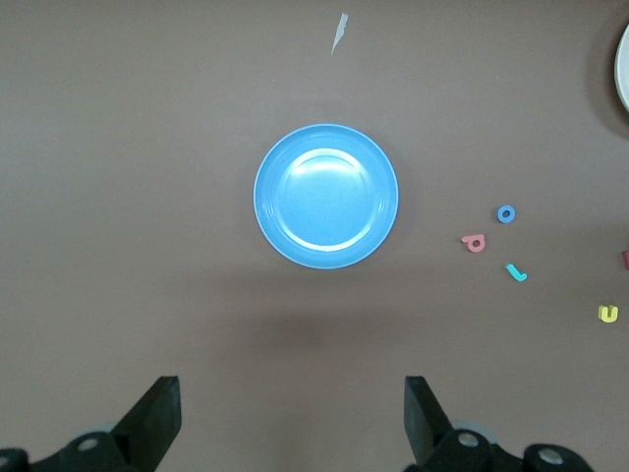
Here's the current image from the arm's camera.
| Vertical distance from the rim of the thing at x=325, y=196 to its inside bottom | 1.9 cm |
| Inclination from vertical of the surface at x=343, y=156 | 79° |
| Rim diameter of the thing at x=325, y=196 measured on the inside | 18.6 cm |
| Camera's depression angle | 83° |
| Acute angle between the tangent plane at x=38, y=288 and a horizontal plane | 0° |
